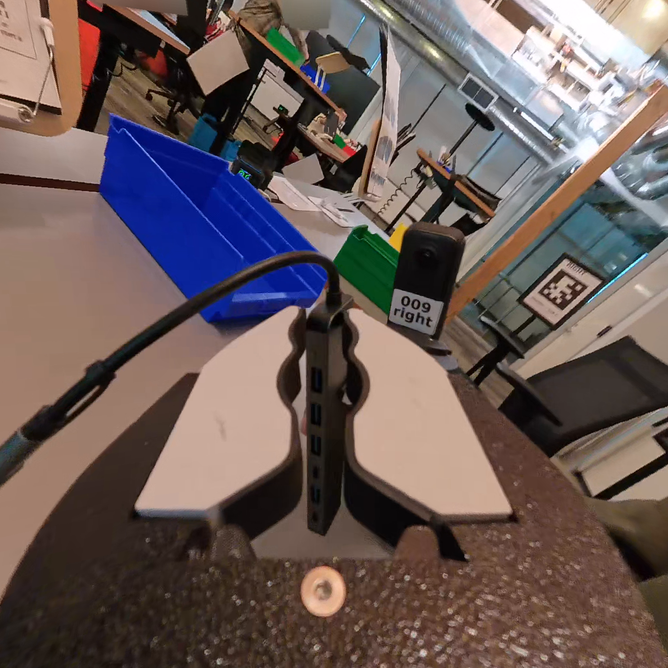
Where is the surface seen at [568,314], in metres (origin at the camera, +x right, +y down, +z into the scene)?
(1.112, -0.081, 1.746)

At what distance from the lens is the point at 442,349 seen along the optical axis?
0.26m

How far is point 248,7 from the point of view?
3.02 meters

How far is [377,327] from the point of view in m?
0.11

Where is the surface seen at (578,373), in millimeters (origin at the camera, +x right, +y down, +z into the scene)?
(901, 154, 1354)

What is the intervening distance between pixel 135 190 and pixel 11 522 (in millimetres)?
396

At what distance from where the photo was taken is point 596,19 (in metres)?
2.79

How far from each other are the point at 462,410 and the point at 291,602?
0.176 feet

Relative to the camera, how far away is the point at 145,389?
1.031ft

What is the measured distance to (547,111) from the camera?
4939mm

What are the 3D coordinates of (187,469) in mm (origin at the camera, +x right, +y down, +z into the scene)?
(-28, 26, 68)

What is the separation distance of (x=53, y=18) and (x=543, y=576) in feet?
1.72

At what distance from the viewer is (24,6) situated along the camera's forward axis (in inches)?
12.46

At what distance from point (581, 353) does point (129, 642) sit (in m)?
4.65

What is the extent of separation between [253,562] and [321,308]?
9.9 cm

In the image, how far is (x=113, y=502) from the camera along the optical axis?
0.06 meters

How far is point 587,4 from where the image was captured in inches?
108.25

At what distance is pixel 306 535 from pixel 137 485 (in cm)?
28.5
